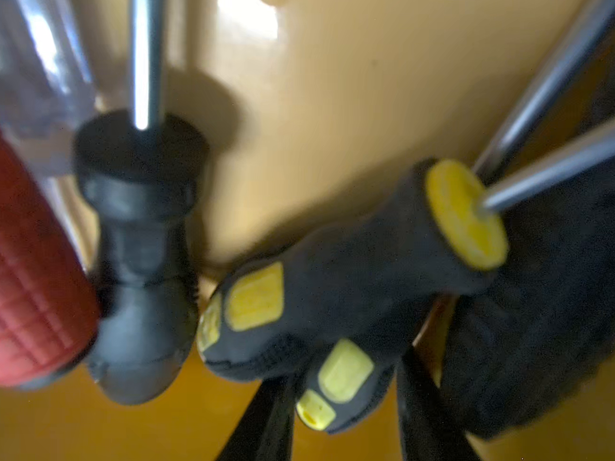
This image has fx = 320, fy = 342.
**Question:** If the wrist turned the camera toward the black handle at column 139, row 242, would it be turning right or left?
**Answer:** Left

**Question:** Dragging the black handle at column 139, row 242 to the right in the image: away from the centre or toward the centre?
**Answer:** Toward the centre

